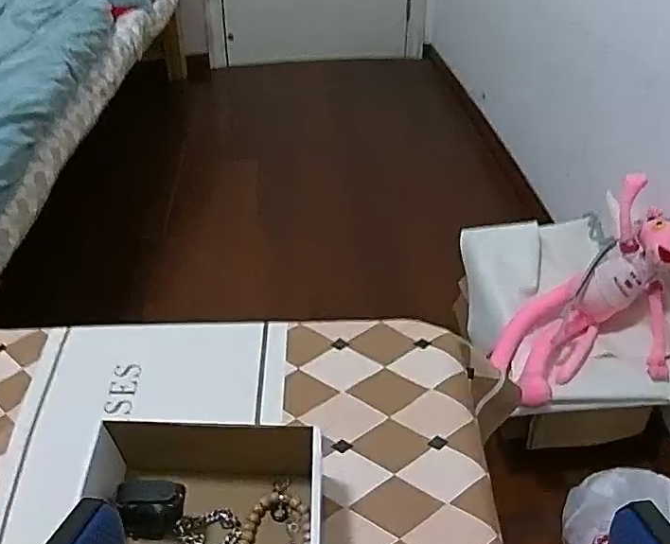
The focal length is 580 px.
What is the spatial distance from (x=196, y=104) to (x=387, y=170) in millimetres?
881

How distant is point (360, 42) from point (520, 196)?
1.25 meters

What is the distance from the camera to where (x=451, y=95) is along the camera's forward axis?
219.8cm

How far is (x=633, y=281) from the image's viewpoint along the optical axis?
0.87 m

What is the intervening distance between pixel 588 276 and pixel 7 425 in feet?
2.88

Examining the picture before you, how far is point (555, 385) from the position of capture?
0.84 metres

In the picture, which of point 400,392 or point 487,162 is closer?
point 400,392

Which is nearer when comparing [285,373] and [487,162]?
[285,373]

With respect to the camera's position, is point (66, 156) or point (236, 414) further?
point (66, 156)

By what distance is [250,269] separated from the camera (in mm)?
1400

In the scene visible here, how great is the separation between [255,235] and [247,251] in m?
0.07

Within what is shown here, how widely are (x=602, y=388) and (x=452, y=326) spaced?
0.45 metres

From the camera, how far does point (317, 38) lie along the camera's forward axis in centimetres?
243.2

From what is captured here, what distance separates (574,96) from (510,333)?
0.64 m

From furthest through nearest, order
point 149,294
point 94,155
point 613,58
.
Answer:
point 94,155 > point 149,294 > point 613,58

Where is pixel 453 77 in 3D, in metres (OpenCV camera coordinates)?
(0.451, -0.768, 2.160)

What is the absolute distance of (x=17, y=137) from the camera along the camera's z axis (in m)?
0.84

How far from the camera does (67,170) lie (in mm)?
1802

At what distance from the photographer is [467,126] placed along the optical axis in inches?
78.49

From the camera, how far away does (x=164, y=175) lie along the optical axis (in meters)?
1.75

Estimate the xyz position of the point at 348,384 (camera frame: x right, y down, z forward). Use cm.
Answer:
(1.3, 10.7, 54.7)

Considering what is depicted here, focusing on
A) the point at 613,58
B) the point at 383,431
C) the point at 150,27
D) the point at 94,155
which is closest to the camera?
the point at 383,431

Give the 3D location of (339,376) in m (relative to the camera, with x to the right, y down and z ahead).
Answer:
(0.004, 0.100, 0.554)
